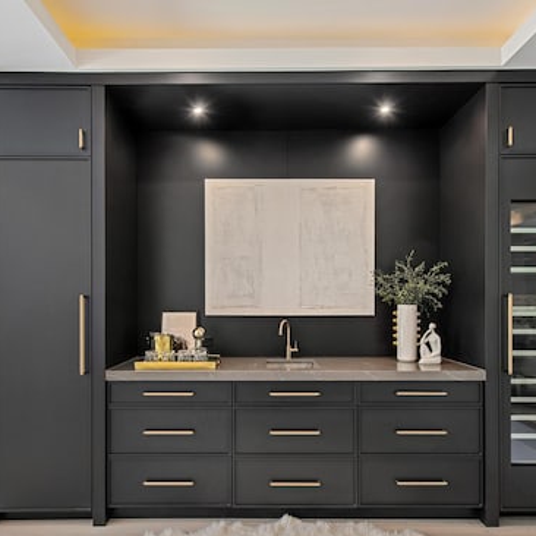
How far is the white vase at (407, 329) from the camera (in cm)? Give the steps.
Opposite edges: (407, 304), (407, 363)
Real size ≈ 37.4 cm
Size in pixels = 363 - 304 = 59 px
Focal length ≈ 530 px
Depth = focal length × real size / size in pixels = 530 × 37.4 / 59 = 336.0 cm
